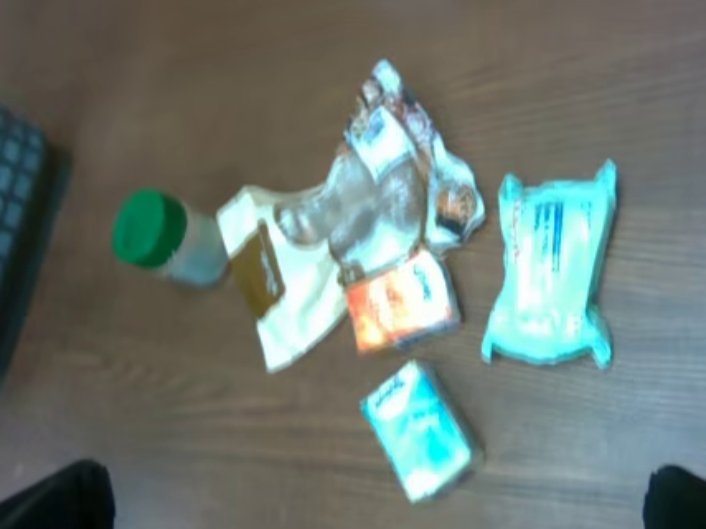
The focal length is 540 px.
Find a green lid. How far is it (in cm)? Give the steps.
Pixel: (152, 216)
Opposite edges: (132, 263), (166, 195)
Span in pixels = sqrt((166 - 132)^2 + (263 - 195)^2) = 76 px
Physical span ≈ 6.2 cm
Depth = focal length * physical span / span in pixels = 540 * 6.2 / 76 = 44.1 cm
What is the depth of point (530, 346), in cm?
32.4
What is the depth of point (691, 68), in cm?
34.0
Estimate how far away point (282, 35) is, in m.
0.550
